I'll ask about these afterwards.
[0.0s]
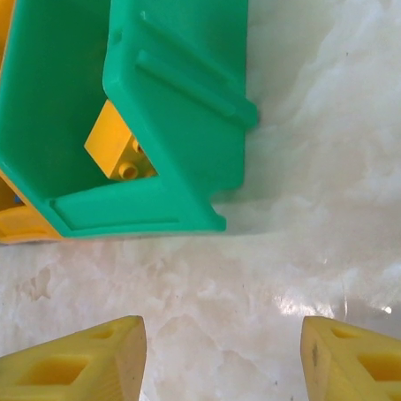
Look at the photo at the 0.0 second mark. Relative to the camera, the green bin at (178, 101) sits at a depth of 12 centimeters.
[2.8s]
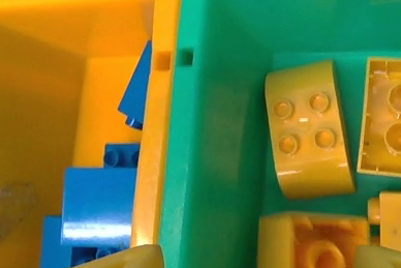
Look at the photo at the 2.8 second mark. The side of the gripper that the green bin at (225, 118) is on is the left.
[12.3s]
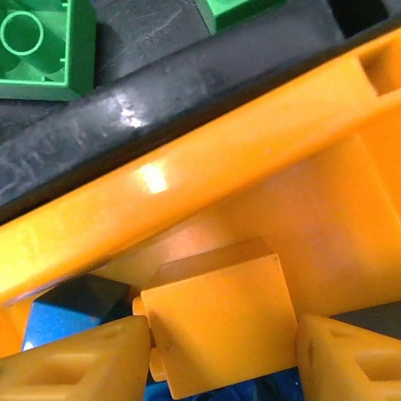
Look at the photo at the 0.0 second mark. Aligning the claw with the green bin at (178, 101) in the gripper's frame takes 2 centimeters left and 5 centimeters up.
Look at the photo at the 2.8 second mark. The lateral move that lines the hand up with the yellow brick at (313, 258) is 2 centimeters right.
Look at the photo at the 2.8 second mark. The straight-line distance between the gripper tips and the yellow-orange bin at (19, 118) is 16 centimeters.
